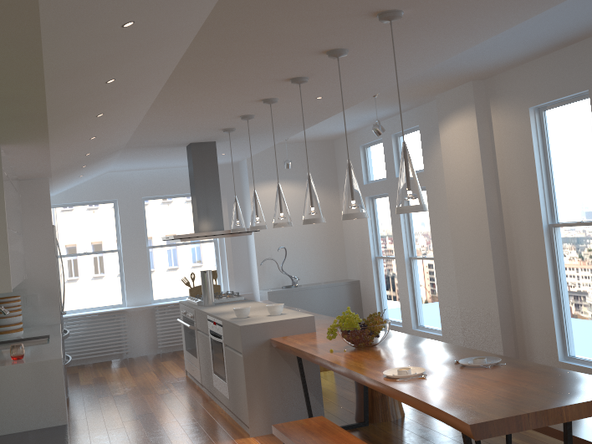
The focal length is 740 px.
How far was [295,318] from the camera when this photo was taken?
226 inches

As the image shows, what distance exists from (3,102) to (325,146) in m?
7.20

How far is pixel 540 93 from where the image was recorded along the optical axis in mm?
6073

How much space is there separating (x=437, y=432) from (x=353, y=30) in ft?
9.60

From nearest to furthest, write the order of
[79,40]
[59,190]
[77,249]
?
1. [79,40]
2. [59,190]
3. [77,249]

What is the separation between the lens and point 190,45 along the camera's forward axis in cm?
384

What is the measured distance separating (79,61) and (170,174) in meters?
7.28

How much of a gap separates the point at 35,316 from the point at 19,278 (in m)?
1.48

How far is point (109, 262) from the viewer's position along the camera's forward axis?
1016 centimetres

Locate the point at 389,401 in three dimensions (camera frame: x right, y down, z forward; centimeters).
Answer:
(70, 136, 569)

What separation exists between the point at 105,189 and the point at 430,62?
6284 millimetres

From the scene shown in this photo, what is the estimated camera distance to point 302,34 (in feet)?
12.6

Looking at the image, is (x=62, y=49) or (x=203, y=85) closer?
(x=62, y=49)

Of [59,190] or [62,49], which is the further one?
[59,190]

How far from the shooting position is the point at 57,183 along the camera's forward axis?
829 centimetres

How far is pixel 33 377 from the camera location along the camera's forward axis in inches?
195

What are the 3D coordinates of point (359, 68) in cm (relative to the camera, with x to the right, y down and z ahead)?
(42, -101, 485)

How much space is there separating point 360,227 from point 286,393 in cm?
450

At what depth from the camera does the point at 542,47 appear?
564 centimetres

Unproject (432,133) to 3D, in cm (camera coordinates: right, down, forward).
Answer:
(145, -94, 784)

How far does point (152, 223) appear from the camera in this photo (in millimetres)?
10401

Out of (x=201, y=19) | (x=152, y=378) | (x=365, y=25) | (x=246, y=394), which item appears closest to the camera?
(x=201, y=19)

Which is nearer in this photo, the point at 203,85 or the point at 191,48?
the point at 191,48
